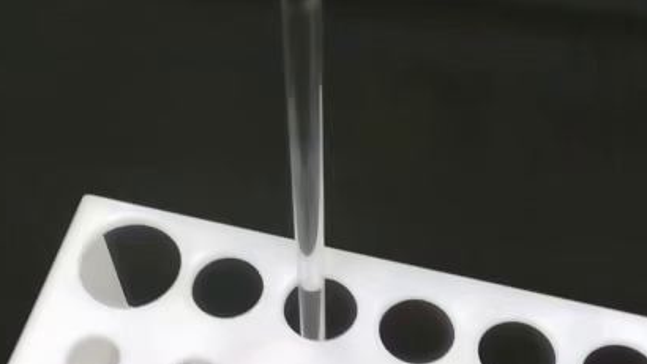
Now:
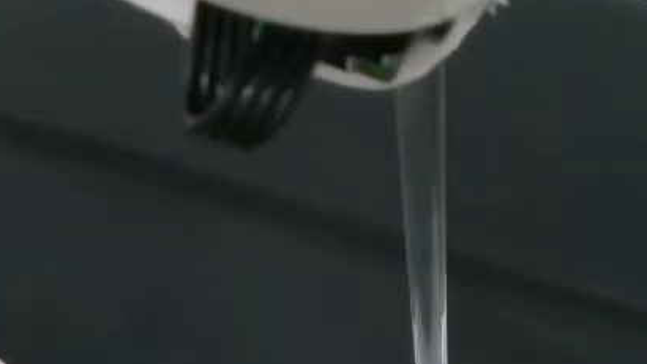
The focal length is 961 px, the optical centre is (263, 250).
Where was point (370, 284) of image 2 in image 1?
[238, 29]
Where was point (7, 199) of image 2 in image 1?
out of view
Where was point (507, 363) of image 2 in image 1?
[401, 93]
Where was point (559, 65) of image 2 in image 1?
out of view
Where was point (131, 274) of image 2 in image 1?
out of view
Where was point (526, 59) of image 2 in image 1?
out of view
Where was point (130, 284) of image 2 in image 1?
out of view
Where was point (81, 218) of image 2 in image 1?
out of view
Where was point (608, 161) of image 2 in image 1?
out of view
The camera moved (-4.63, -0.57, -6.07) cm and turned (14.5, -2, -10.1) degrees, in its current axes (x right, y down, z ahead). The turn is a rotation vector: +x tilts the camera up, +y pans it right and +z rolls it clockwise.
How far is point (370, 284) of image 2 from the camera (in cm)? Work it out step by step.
Match in image 1: (238, 29)
Lens distortion: small
Without the rotation = (238, 29) rotated by (-14.5, 2, 10.1) degrees = (289, 277)
Parallax in x = 289 - 370 = -81 px
Pixels from centre = 289 - 263 = 26 px
Depth = (focal length * move right - pixels from centre * move ahead) / parallax = (961 * (-4.63) - 26 * (-6.07)) / (-81) = (-4449.43 - (-157.82)) / (-81) = -4291.61 / (-81) = 53.0 cm
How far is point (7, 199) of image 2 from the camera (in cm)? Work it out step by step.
Match in image 1: out of view, so can't triangulate
Estimated depth: about 55.9 cm
